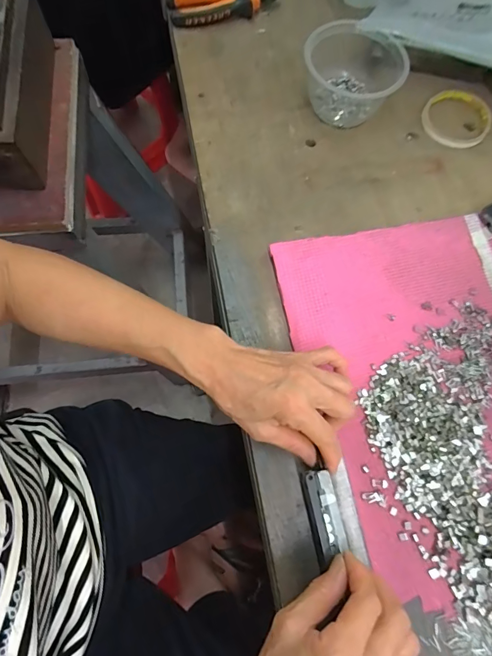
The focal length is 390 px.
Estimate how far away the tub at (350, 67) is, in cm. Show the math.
Opposite edges: (353, 19), (353, 127)
True size ~ 13.0 cm
Apparent size = 127 - 19 = 108 px
Distance from the camera = focal length * true size / apparent size = 390 * 13.0 / 108 = 46.9 cm
